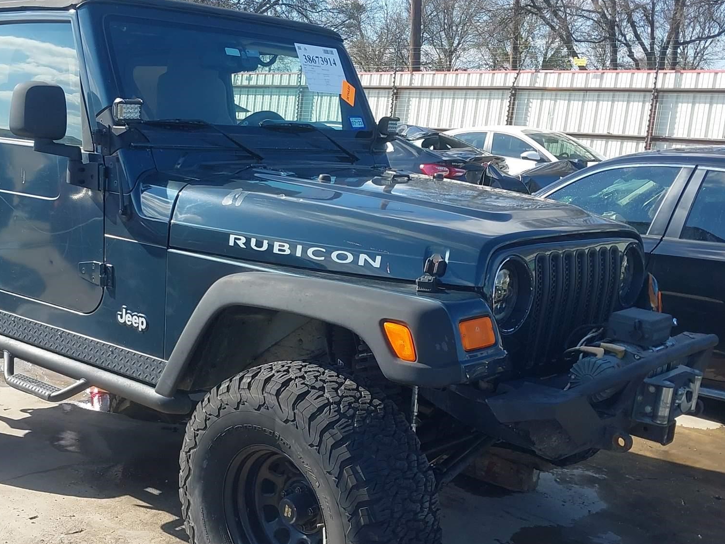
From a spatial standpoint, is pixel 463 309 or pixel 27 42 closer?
pixel 463 309

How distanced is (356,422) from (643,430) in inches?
42.7

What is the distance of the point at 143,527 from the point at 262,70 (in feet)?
6.53

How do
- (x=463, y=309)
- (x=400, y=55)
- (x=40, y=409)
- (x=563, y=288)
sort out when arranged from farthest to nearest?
(x=400, y=55) → (x=40, y=409) → (x=563, y=288) → (x=463, y=309)

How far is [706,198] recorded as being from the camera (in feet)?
18.2

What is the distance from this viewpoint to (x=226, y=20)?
4037 mm

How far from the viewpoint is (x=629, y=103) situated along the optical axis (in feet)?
64.2

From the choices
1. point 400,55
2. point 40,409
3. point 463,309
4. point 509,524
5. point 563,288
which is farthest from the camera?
point 400,55

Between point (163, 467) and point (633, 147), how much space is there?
1687 centimetres

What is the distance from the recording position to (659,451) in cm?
521

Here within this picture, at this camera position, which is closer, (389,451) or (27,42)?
(389,451)

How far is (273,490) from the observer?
10.4 feet

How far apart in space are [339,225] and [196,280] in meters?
0.59

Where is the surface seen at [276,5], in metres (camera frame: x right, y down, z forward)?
(-3.30, -10.08, 36.27)

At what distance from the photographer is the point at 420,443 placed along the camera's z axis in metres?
3.13

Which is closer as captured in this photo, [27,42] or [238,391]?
[238,391]

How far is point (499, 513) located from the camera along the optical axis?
4259mm

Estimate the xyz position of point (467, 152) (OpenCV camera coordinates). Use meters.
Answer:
(1.51, -1.74, 14.04)

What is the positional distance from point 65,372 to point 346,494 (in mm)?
1521

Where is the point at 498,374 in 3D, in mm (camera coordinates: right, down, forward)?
(409, 309, 2900)

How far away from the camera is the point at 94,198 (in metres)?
3.51

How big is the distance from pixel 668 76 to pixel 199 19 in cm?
1664

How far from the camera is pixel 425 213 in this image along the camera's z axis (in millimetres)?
3138
